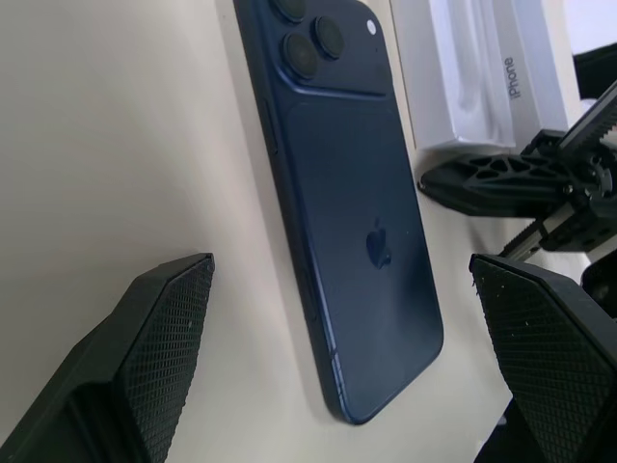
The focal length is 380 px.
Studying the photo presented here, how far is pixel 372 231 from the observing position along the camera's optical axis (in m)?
0.145

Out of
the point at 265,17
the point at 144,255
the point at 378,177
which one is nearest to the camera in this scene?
the point at 144,255

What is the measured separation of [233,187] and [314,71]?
0.051 meters

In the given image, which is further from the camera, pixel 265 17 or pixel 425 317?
pixel 425 317

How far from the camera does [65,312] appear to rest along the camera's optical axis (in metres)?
0.077

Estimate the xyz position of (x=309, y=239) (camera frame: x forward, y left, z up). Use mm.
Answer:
(121, -1, -2)

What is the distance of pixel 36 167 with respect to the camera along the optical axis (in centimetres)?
7.7

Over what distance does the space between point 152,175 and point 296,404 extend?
0.081 meters

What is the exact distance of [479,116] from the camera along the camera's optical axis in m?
0.232

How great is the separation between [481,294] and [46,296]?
9.9 cm

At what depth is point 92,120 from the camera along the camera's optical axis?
0.085m

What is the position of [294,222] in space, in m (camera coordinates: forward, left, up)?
(0.121, 0.004, 0.003)

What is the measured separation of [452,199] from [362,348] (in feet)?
0.298

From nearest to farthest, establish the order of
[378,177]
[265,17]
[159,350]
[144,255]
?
[159,350] < [144,255] < [265,17] < [378,177]

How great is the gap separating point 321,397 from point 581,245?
0.512 feet

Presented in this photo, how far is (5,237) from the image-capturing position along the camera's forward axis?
7.2 cm

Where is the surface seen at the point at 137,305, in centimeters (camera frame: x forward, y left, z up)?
(6.7, 3.1, -1.3)

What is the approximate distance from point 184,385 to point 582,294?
0.262 ft

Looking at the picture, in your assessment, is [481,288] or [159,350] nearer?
[159,350]

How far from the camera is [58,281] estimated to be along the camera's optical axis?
7.7cm

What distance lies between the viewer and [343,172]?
0.136 m

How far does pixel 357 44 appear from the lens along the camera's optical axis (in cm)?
14.9

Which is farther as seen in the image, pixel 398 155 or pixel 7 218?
pixel 398 155
